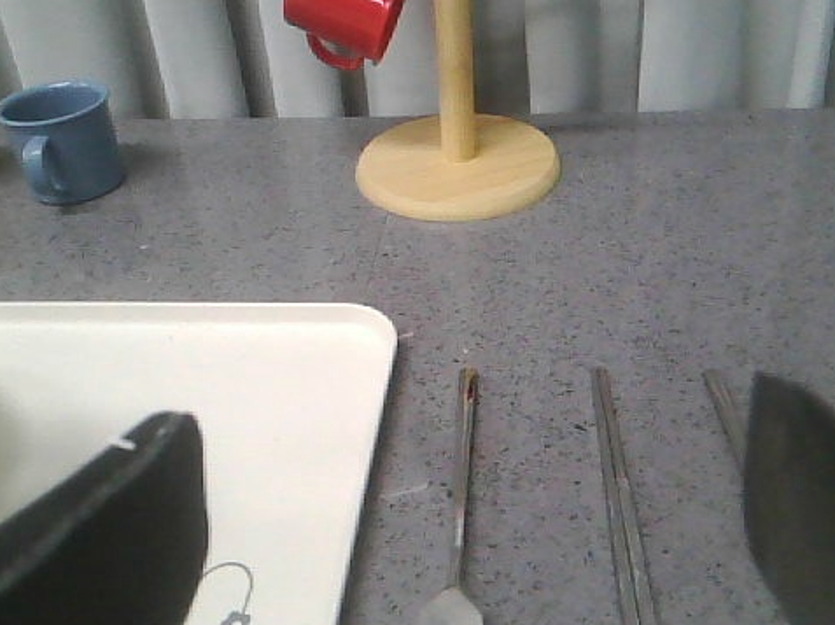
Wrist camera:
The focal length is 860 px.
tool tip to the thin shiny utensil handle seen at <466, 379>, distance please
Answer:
Around 32.5cm, I'd say.
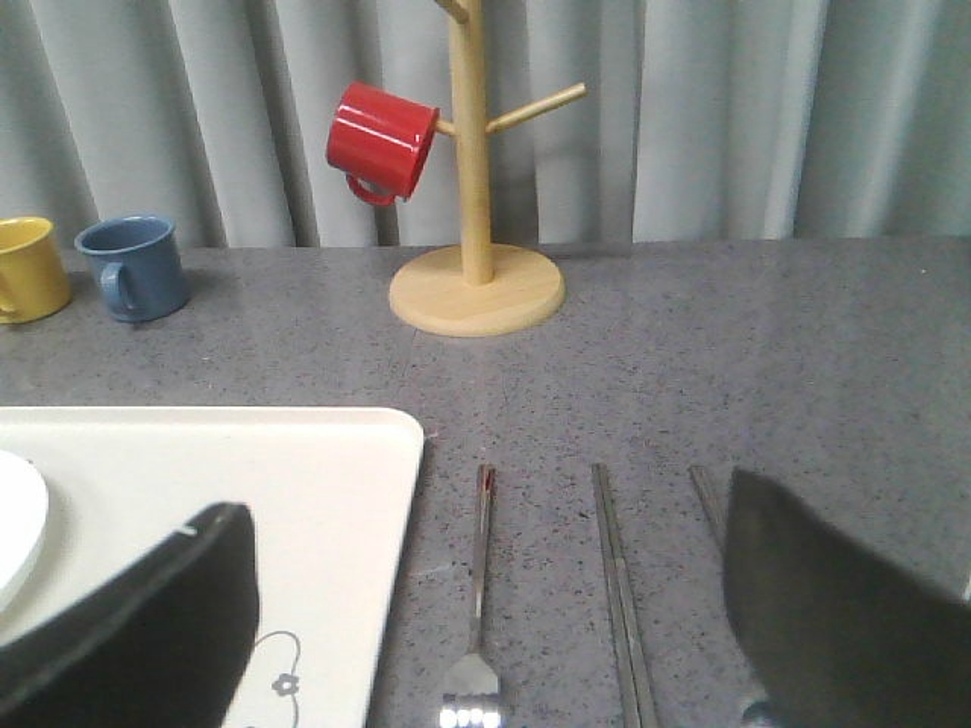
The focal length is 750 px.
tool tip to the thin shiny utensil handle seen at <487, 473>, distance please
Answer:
Around 32.7cm, I'd say.
